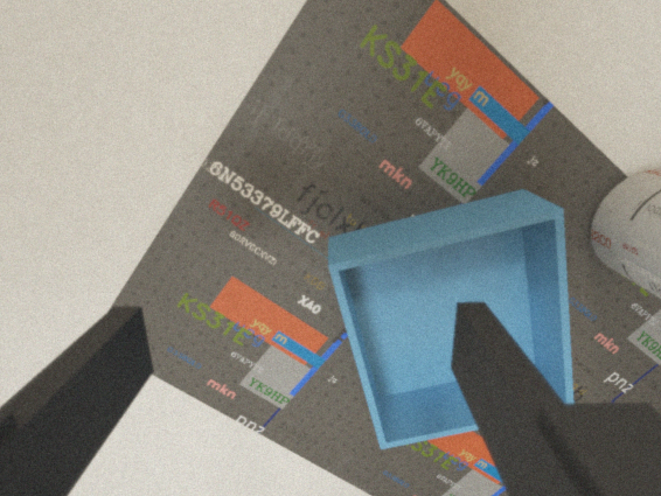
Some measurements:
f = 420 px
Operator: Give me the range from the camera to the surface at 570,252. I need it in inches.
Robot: around 8.4 in
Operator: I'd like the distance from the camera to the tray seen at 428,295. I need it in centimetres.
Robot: around 21.9 cm
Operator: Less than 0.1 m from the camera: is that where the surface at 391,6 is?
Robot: no
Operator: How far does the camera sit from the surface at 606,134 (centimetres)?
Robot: around 19.6 cm
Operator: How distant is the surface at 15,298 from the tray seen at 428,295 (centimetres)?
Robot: around 22.1 cm
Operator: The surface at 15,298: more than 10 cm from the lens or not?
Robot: yes
